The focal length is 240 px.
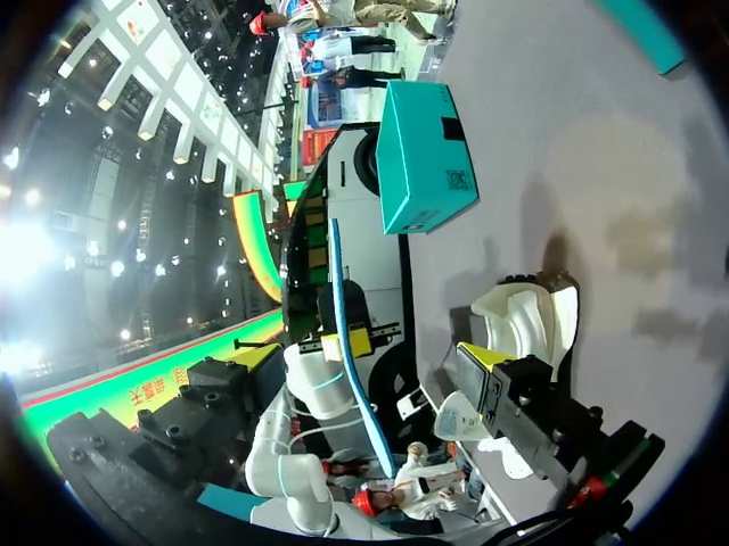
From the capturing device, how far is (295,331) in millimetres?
2727

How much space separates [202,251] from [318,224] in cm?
446.9

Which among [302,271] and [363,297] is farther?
[302,271]

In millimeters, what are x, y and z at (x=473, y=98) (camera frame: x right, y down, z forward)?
(202, -313, 350)

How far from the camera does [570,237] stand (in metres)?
0.204

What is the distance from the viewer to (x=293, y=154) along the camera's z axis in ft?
22.345

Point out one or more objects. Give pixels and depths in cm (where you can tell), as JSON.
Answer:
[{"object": "insole", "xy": [354, 387]}, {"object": "shoe", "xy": [531, 320], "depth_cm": 19.6}]

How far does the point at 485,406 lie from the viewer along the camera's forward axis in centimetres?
7.4

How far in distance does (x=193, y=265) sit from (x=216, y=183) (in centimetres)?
257.3

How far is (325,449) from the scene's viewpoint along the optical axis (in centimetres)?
249.6

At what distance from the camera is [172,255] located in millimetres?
4316

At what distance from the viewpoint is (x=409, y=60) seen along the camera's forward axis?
2.532 meters

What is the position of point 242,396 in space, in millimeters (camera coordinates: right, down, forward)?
(-45, 48, 69)

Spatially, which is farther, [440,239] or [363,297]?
[440,239]

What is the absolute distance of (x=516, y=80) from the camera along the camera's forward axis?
0.220m

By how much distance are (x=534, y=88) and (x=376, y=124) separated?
3.147 metres

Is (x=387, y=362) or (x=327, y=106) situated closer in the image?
(x=387, y=362)

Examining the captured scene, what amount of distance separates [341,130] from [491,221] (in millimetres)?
2953
